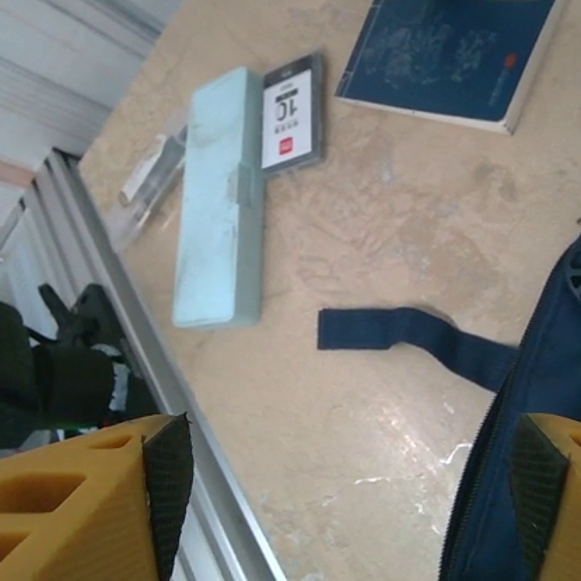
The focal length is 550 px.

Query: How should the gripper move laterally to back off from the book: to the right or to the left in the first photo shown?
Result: Left
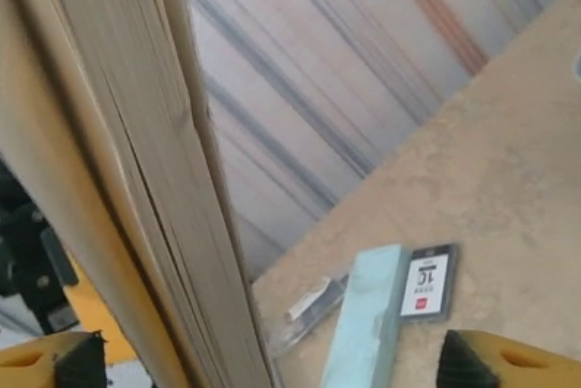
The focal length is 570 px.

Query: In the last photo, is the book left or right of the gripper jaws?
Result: Left
